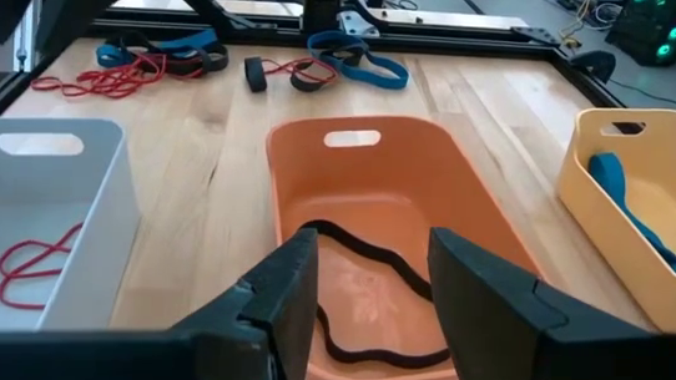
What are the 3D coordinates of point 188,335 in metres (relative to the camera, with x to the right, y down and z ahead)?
(-0.013, 0.013, 0.036)

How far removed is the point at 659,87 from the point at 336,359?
3226 mm

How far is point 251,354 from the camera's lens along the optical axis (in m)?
0.050

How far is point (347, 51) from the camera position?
1.834 ft

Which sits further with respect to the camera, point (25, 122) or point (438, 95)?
point (438, 95)

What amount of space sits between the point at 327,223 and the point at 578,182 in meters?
0.224

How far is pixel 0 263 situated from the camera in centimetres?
27.9

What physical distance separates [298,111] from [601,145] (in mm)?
312

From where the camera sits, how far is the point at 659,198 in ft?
1.324

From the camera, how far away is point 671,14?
8.849ft

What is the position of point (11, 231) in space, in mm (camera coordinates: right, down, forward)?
(-248, 31, 302)

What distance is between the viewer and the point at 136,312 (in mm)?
268

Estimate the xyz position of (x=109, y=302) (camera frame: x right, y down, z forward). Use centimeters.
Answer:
(-14.7, 7.2, 25.8)

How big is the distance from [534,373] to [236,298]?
0.155 ft

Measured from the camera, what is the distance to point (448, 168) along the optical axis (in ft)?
1.038

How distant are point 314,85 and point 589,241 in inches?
13.14

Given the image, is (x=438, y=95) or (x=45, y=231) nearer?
(x=45, y=231)

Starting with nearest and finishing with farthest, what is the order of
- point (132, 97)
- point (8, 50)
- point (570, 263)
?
1. point (570, 263)
2. point (132, 97)
3. point (8, 50)

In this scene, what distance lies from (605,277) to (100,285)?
1.207ft

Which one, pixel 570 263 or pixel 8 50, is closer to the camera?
pixel 570 263

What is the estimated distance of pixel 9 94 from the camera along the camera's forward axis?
0.436m

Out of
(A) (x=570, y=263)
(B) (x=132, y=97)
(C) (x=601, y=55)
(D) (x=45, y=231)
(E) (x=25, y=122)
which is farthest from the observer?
(C) (x=601, y=55)

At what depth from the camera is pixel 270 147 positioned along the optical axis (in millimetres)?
295
